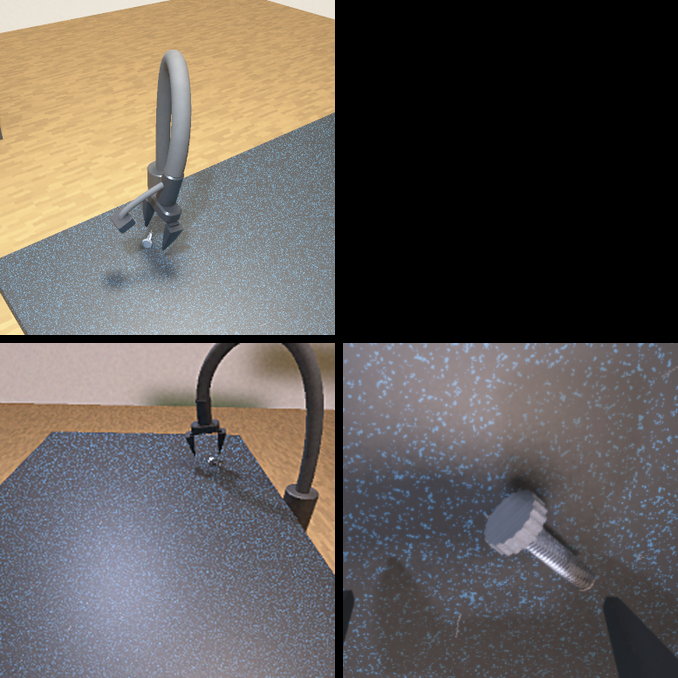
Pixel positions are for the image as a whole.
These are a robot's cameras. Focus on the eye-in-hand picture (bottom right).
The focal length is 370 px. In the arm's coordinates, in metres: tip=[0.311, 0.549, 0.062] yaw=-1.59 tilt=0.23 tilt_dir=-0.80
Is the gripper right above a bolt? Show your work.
Bolt: pixel (523, 527)
Spot straight below the gripper: (462, 533)
Gap right in the image ≈ 0.018 m
Gap up in the image ≈ 0.014 m
Image right, in the arm's axes = (cos(yaw), sin(yaw)) = (cos(-1.59), sin(-1.59)) = (-0.019, -1.000)
Image up, in the arm's axes = (-sin(yaw), cos(yaw)) = (1.000, -0.019)
Move = gap right × image right + gap up × image up = 0.018 × (-0.019, -1.000) + 0.014 × (1.000, -0.019) = (0.014, -0.018) m
Target = tip + move = (0.311, 0.549) + (0.014, -0.018) = (0.325, 0.531) m
Length of the move = √(0.014² + (-0.018)²) = 0.023 m
Lined up (within 0.02 m)? 0.023 ≥ 0.02, so no
